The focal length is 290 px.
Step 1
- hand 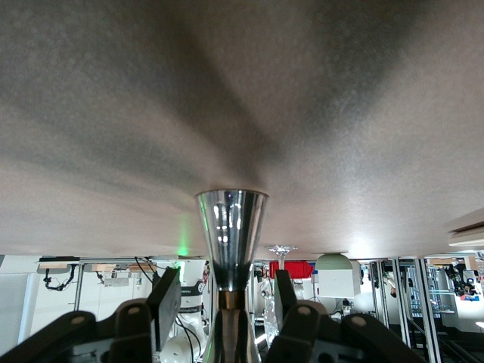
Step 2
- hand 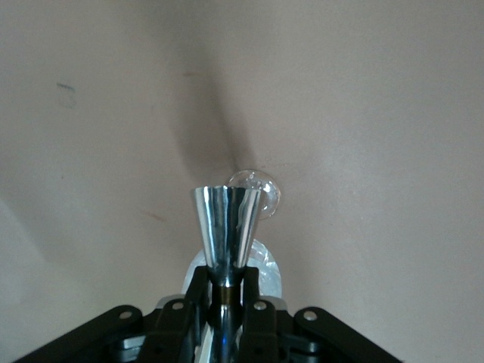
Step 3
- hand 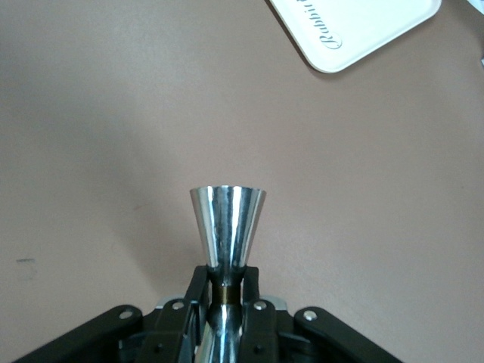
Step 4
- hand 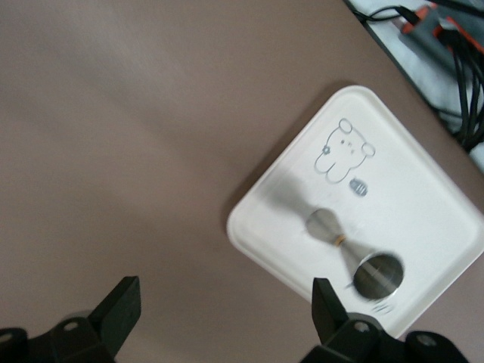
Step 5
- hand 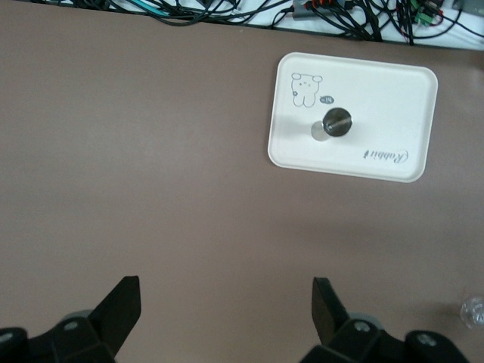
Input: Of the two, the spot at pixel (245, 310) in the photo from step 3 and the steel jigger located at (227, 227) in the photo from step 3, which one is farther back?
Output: the steel jigger located at (227, 227) in the photo from step 3
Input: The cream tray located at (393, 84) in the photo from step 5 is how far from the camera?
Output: ~56.6 centimeters
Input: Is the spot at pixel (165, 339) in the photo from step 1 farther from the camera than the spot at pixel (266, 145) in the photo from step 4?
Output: nope
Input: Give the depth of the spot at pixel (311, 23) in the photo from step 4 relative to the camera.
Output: ~28.8 centimeters
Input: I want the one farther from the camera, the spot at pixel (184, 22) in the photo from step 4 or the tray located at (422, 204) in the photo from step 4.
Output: the tray located at (422, 204) in the photo from step 4
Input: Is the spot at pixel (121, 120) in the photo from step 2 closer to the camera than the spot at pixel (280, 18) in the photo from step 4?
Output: nope
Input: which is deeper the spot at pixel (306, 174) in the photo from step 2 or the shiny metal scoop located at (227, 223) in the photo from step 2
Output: the spot at pixel (306, 174) in the photo from step 2
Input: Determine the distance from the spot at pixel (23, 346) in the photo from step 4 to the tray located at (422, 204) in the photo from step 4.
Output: ~40.4 centimeters
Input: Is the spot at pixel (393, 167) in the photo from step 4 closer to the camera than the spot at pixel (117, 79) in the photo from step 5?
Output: yep
